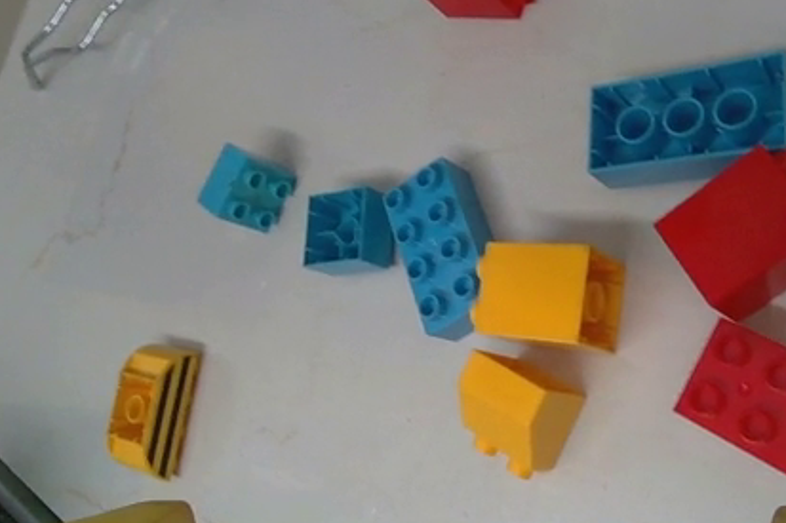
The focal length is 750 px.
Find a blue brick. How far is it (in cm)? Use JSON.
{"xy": [434, 212], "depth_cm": 28.6}
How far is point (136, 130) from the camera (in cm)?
44.8
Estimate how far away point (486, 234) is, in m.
0.288
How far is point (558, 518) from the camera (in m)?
0.255
